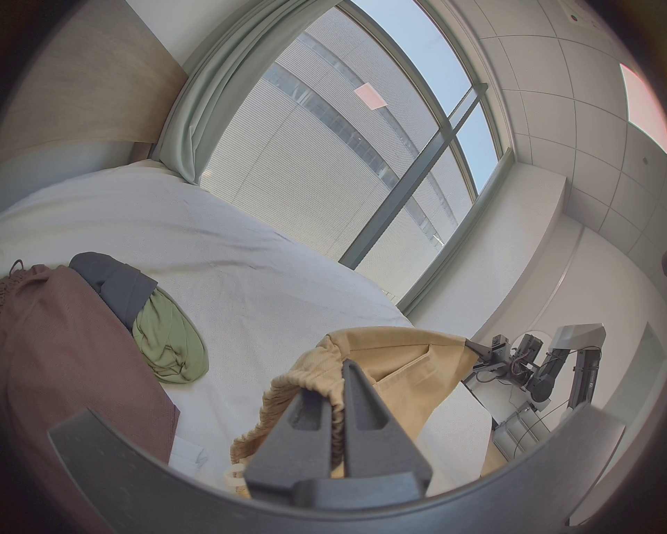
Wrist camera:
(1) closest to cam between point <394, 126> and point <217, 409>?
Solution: point <217, 409>
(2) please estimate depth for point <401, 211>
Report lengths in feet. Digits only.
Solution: 4.9
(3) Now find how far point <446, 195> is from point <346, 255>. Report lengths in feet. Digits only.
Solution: 4.2
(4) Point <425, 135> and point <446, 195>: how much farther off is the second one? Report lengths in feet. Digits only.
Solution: 1.1
